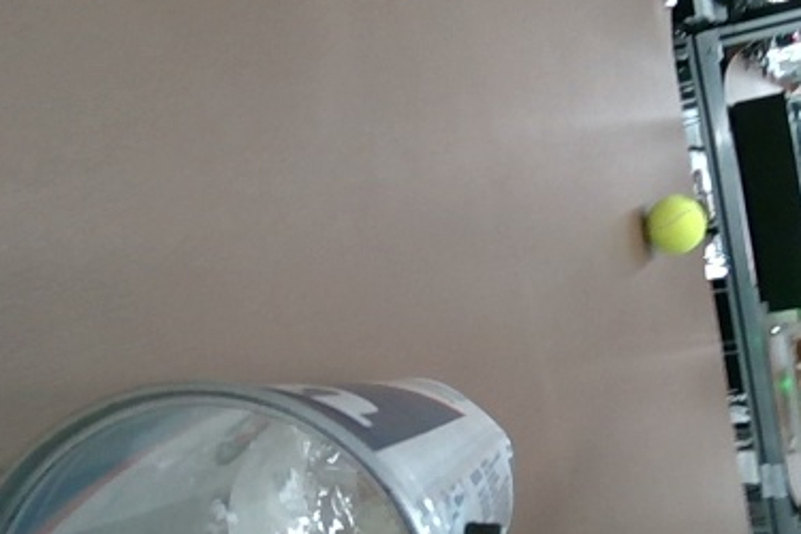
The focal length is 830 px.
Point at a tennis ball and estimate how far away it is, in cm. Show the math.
Position in the image: (676, 221)
Edge pixels: (646, 224), (705, 224)
Span in the image = 705 - 646 = 59 px
True span ≈ 6.8 cm
Depth = focal length * true span / span in the image = 830 * 6.8 / 59 = 95.7 cm
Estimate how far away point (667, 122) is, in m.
1.18
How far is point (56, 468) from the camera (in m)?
0.16
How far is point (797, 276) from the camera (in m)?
1.88
